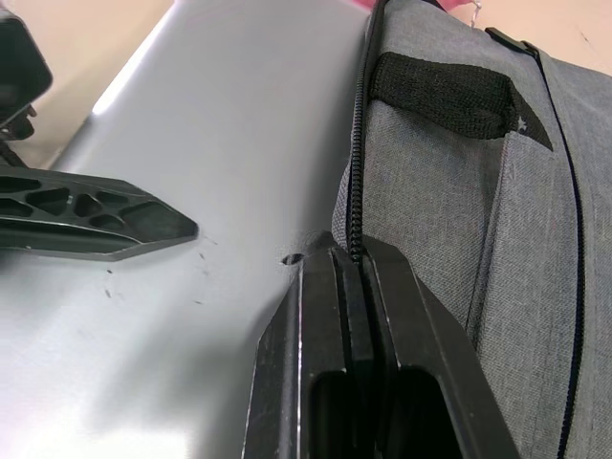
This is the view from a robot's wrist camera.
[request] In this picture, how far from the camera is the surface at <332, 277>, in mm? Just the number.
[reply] 70
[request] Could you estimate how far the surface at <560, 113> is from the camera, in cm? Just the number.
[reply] 16.5
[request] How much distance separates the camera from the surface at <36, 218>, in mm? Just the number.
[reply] 102
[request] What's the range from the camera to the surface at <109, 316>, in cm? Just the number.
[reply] 10.5
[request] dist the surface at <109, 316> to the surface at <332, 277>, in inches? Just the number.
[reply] 2.8
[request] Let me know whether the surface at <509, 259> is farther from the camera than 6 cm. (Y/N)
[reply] Y
